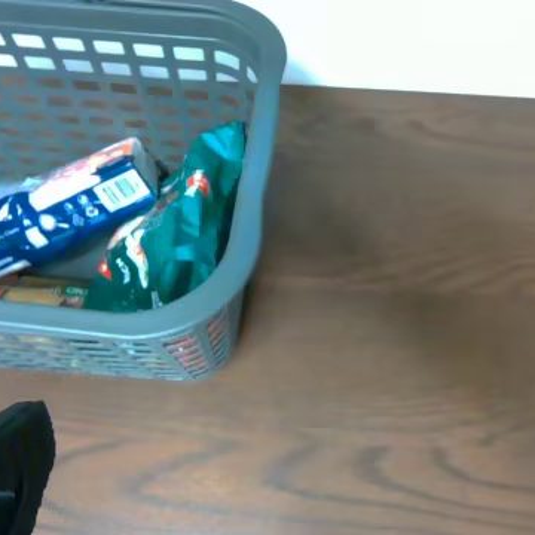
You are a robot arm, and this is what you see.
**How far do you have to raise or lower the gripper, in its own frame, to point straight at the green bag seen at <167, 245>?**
down 7.5 cm

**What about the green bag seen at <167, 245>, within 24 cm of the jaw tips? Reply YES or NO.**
NO

